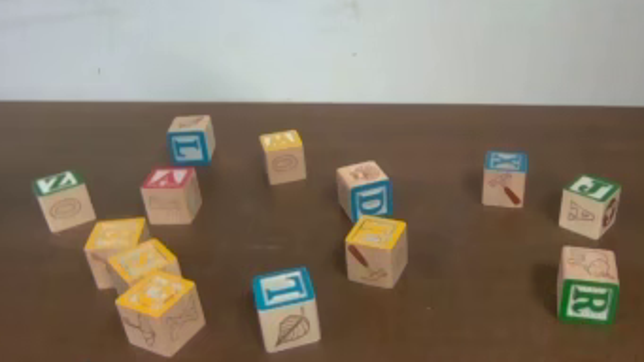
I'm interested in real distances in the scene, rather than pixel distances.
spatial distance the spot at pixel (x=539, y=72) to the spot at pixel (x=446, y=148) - 14.1 centimeters
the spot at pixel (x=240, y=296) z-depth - 38.4 centimeters
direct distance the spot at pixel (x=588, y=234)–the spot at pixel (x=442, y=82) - 25.8 centimeters
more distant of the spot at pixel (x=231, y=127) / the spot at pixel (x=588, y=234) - the spot at pixel (x=231, y=127)
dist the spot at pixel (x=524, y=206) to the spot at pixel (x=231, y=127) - 29.4 centimeters
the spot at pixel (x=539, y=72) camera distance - 58.4 centimeters
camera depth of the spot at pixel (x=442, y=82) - 60.7 centimeters
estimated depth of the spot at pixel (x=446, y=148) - 53.3 centimeters
